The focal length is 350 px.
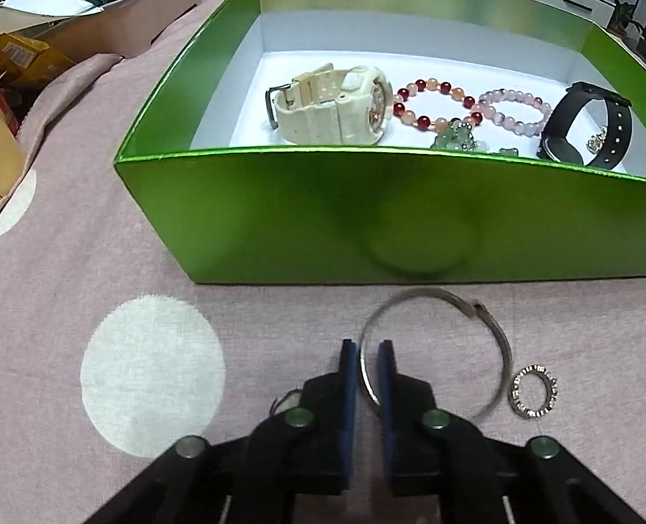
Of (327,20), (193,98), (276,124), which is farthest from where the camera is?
(327,20)

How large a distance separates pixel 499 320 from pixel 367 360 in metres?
0.059

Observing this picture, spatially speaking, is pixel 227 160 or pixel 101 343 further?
pixel 101 343

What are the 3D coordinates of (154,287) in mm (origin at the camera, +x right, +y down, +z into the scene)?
(-77, 11, 146)

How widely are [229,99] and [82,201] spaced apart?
4.26 inches

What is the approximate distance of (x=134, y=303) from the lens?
0.468 ft

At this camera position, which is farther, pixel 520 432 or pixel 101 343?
pixel 101 343

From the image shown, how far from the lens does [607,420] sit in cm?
10.5

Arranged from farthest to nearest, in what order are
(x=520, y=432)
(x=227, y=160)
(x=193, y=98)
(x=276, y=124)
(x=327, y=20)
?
(x=327, y=20), (x=276, y=124), (x=193, y=98), (x=520, y=432), (x=227, y=160)

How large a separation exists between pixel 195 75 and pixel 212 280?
88 millimetres

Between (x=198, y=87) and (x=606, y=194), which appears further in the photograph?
(x=198, y=87)

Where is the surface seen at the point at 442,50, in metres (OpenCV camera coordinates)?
(0.090, -0.169, 0.230)

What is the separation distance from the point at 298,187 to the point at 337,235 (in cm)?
2.6

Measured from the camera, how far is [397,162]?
82 mm

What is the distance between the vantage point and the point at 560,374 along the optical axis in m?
0.119

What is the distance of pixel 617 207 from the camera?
0.090 m

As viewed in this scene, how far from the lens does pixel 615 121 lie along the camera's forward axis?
119 millimetres

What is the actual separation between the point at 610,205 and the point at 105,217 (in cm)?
23.3

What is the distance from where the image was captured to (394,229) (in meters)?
0.108

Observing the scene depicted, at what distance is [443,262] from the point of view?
0.412 ft

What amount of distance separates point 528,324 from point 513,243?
0.044 meters

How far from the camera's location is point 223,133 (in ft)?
0.573

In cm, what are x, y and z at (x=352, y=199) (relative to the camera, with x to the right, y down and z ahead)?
(0.8, -1.7, 9.6)
